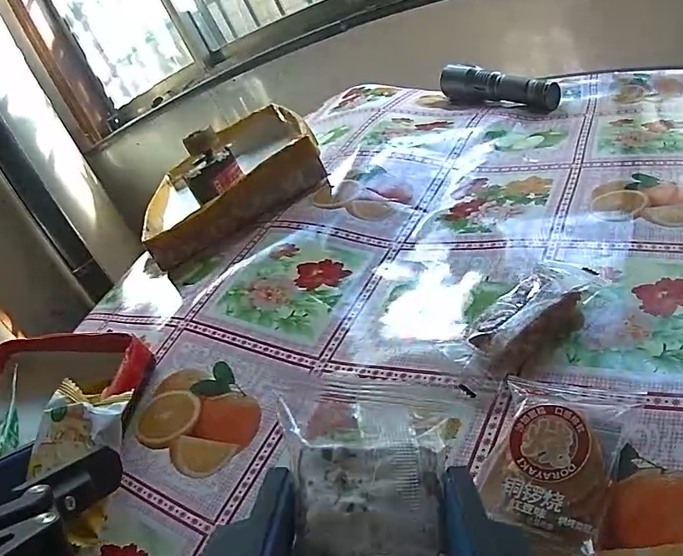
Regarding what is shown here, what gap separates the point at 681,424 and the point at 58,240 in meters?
2.092

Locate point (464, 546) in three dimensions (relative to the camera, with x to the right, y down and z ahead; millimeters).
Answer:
(22, 48, 82)

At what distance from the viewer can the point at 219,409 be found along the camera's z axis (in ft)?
1.012

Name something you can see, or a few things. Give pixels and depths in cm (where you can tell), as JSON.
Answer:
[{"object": "dorayaki packet", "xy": [562, 472], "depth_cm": 17.7}, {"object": "clear-wrapped nut bar", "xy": [529, 318]}, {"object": "clear-wrapped dark cake slice", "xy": [366, 506]}]

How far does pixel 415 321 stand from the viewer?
12.48 inches

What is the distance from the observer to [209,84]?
63.00 inches

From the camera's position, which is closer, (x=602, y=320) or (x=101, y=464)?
(x=101, y=464)

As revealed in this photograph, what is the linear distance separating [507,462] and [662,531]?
7.2cm

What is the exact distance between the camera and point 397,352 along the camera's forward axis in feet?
0.984

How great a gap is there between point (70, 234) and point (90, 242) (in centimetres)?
9.1

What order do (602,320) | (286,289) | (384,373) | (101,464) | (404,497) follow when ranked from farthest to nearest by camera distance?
(286,289), (384,373), (602,320), (101,464), (404,497)

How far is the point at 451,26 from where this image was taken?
115.8 cm

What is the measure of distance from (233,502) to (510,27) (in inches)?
47.46

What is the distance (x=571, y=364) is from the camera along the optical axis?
24.0cm

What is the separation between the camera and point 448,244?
37.1 cm

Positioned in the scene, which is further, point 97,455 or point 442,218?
point 442,218

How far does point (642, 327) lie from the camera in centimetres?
23.7

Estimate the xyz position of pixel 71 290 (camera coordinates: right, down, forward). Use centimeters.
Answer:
(-122.3, 2.2, 210.6)
